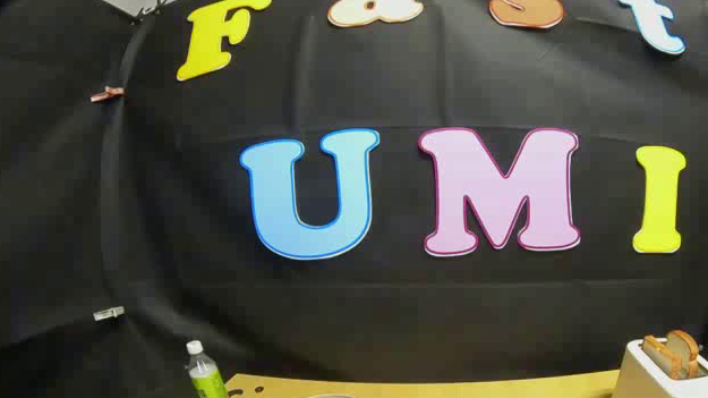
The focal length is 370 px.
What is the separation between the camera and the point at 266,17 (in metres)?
0.899

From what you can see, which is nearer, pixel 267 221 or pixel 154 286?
pixel 267 221

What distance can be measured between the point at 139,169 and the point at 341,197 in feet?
2.075

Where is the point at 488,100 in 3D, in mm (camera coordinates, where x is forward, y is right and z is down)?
(769, 282, -264)

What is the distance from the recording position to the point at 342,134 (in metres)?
0.833

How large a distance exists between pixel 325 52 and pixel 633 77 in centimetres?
75.6

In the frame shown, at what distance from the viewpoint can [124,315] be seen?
0.921 meters

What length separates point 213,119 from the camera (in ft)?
2.986

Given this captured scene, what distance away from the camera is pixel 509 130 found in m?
0.756

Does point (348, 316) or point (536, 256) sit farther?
point (348, 316)

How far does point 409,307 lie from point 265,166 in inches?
19.88

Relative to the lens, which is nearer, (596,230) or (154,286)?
(596,230)

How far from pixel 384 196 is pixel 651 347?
622 millimetres

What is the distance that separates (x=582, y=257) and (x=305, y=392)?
74.8 centimetres

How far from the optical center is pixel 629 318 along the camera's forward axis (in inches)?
26.30

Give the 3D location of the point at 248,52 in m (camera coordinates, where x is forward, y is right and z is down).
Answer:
(0.901, -0.298, -0.457)

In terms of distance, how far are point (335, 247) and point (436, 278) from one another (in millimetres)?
238

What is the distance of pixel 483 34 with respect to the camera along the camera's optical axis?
2.556ft

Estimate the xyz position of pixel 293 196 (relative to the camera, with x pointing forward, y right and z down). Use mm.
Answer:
(852, -138, -10)

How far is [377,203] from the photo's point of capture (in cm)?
81.1

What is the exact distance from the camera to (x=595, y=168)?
0.710 m
